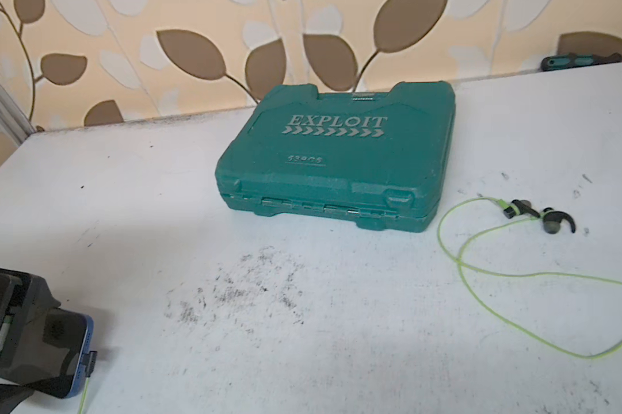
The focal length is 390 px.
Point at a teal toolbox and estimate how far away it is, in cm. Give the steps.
Position in the image: (342, 155)
Edges: (228, 147), (447, 157)
Span in pixels = √((447 - 228)² + (157 - 147)²) = 219 px
Real span ≈ 24.9 cm
Depth = focal length · real span / span in pixels = 390 · 24.9 / 219 = 44.3 cm
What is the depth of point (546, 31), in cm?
52.4
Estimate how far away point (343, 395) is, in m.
0.30
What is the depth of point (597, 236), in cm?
34.2
